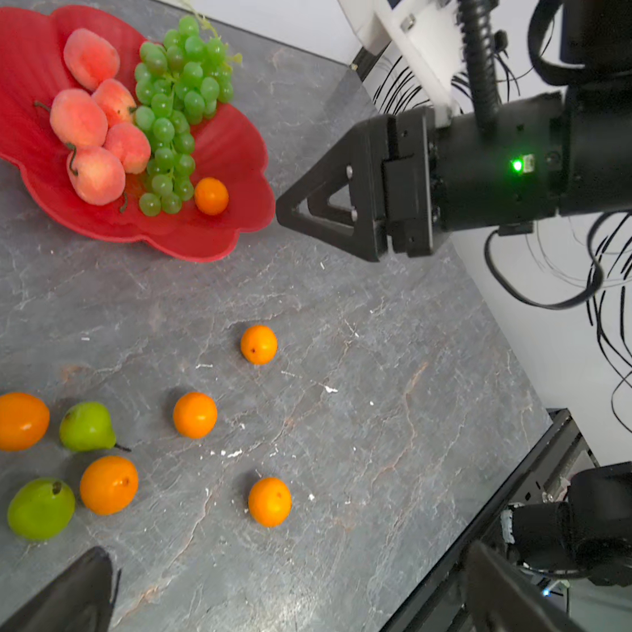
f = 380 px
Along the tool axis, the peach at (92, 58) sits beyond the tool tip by 33.7 centimetres.
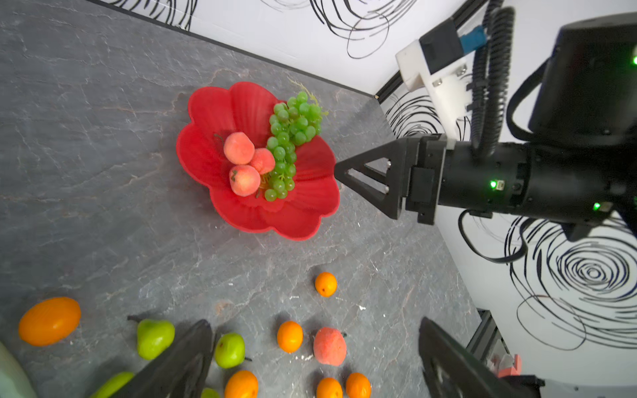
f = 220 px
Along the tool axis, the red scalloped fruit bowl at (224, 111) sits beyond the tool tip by 30.2 centimetres.
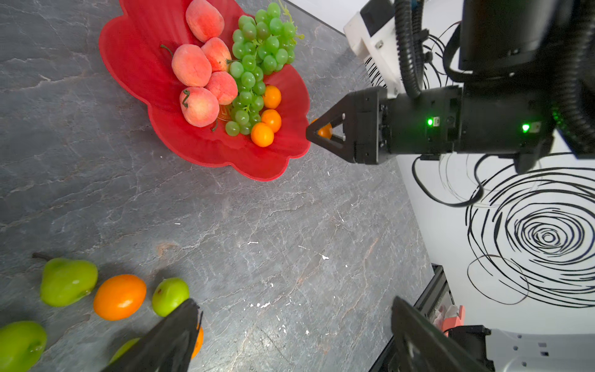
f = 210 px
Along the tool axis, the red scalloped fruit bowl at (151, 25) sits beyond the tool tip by 22.1 centimetres.
